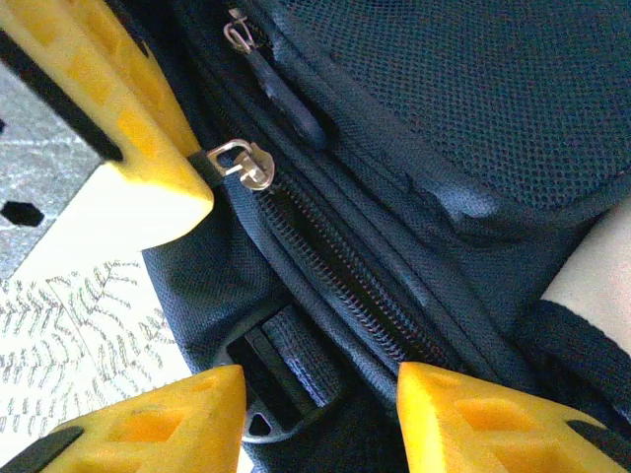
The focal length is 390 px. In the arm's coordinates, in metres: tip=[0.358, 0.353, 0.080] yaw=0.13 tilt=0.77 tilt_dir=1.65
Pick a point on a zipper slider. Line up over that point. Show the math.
Zipper slider: at (238, 33)
Going straight down, the gripper lands at: (321, 381)
Gap right in the picture: about -0.022 m
Gap up in the picture: about 0.092 m
Picture right, in the arm's axes = (cos(yaw), sin(yaw)) = (cos(0.13), sin(0.13)) = (0.992, 0.130)
Picture up, in the arm's axes = (-sin(yaw), cos(yaw)) = (-0.130, 0.992)
Move = gap right * picture right + gap up * picture up = -0.022 * (0.992, 0.130) + 0.092 * (-0.130, 0.992) = (-0.034, 0.088) m
Target = tip + move = (0.358, 0.353) + (-0.034, 0.088) = (0.324, 0.441) m
Distance to move = sqrt((-0.034)^2 + 0.088^2) = 0.094 m
Lined up before moving (within 0.02 m)? 0.094 >= 0.02, so no
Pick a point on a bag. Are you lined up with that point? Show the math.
Bag: at (446, 138)
Going straight down, the gripper lands at: (321, 381)
Gap right in the picture: about 0.030 m
Gap up in the picture: about 0.056 m
Picture right, in the arm's axes = (cos(yaw), sin(yaw)) = (cos(0.13), sin(0.13)) = (0.992, 0.130)
Picture up, in the arm's axes = (-sin(yaw), cos(yaw)) = (-0.130, 0.992)
Move = gap right * picture right + gap up * picture up = 0.030 * (0.992, 0.130) + 0.056 * (-0.130, 0.992) = (0.022, 0.059) m
Target = tip + move = (0.358, 0.353) + (0.022, 0.059) = (0.380, 0.412) m
Distance to move = sqrt(0.022^2 + 0.059^2) = 0.063 m
Lined up (within 0.02 m)? 0.063 >= 0.02, so no
